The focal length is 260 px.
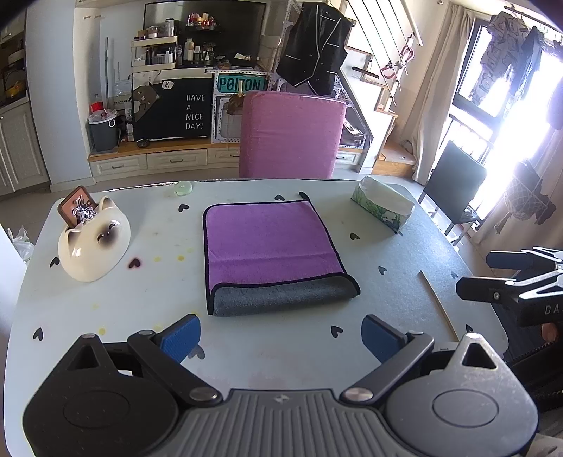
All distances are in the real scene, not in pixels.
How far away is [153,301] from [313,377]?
0.314 metres

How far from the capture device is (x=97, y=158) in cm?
156.4

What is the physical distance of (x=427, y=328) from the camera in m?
0.501

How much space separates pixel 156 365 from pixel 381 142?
8.565 ft

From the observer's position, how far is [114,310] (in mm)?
408

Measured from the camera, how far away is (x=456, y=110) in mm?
1993

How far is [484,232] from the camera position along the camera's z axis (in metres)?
1.956

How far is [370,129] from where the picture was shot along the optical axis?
207.3 cm

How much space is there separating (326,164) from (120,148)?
5.420 feet

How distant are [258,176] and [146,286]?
1.520 metres

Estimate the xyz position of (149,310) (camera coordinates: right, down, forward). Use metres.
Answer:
(-0.238, 0.098, 0.426)

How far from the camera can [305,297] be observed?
48.6cm

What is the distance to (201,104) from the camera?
5.289ft

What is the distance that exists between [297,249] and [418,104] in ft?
9.302

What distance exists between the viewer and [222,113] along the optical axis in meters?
1.657

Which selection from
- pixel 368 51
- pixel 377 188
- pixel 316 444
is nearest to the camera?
pixel 316 444

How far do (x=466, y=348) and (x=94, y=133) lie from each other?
7.366 ft

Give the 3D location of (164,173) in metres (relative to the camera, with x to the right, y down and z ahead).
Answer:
(-0.929, -0.661, 1.875)

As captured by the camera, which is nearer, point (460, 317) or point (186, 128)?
point (460, 317)

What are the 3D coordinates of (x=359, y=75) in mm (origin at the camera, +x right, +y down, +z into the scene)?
(612, -1405, 1619)

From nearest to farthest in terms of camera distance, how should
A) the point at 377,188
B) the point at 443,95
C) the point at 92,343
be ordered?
1. the point at 92,343
2. the point at 377,188
3. the point at 443,95

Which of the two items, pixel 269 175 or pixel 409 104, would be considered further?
pixel 409 104

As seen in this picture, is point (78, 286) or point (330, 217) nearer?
point (78, 286)
